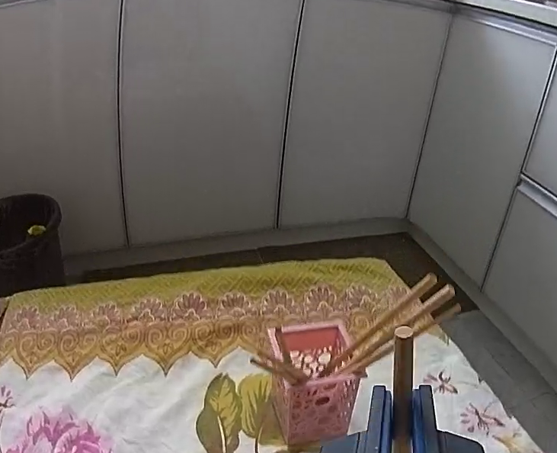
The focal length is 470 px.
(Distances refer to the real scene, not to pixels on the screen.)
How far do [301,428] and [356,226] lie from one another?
3.233ft

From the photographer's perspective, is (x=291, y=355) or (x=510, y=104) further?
(x=510, y=104)

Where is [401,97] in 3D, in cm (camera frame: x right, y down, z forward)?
(31.0, -34.9, 119.1)

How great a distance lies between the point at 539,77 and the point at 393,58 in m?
0.40

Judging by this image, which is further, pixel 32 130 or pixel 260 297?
pixel 32 130

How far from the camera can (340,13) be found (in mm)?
1034

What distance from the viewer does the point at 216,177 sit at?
1.17 m

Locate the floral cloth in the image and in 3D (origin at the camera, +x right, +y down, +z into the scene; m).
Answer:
(48, 398), at (-0.278, 0.180, 0.472)

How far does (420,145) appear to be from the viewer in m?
1.29

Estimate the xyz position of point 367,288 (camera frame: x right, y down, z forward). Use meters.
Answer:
(0.130, 0.091, 0.675)

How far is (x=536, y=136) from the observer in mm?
865

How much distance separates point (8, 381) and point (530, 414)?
0.96m

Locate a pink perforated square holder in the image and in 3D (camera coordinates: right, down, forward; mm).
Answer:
[316,394], at (31, 153, 413)

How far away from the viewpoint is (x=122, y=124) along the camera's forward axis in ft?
3.37

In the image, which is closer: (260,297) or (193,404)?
(193,404)

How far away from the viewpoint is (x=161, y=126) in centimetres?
105.7

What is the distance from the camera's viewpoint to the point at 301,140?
1183 mm

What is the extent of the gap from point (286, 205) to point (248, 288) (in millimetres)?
628

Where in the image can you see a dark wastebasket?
(8, 245)

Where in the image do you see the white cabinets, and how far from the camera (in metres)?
(208,108), 1.071 metres

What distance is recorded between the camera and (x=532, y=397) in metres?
0.88
